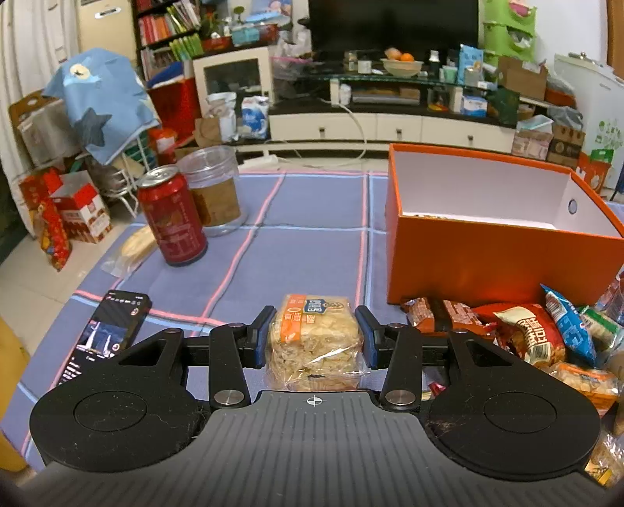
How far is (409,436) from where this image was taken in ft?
0.16

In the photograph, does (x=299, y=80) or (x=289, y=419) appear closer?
(x=289, y=419)

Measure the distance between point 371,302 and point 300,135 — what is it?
140.2 cm

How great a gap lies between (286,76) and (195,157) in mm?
1364

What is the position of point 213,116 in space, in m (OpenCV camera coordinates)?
(-0.626, -0.753, 1.521)

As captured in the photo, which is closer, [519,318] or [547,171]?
[519,318]

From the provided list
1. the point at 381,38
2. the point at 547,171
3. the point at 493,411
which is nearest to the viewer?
the point at 493,411

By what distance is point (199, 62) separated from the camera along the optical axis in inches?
54.60

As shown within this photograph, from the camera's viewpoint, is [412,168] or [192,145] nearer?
[412,168]

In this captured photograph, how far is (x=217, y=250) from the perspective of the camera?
364mm

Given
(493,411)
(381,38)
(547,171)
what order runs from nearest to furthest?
(493,411)
(547,171)
(381,38)

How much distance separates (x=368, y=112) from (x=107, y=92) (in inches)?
51.18

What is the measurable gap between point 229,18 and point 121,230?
60.61 inches

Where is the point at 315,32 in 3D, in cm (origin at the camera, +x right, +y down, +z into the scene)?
(-2.1, -126.9, 141.4)

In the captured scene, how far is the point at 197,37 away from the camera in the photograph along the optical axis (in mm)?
1459

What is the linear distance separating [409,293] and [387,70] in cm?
149.4

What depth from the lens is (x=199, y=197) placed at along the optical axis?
0.35 m

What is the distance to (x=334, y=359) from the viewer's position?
0.373 feet

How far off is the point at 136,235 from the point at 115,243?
0.06 meters

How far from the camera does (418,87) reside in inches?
55.10

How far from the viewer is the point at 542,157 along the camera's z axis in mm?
1312

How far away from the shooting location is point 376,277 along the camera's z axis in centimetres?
31.0

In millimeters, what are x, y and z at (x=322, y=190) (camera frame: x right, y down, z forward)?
(6, -88, 468)
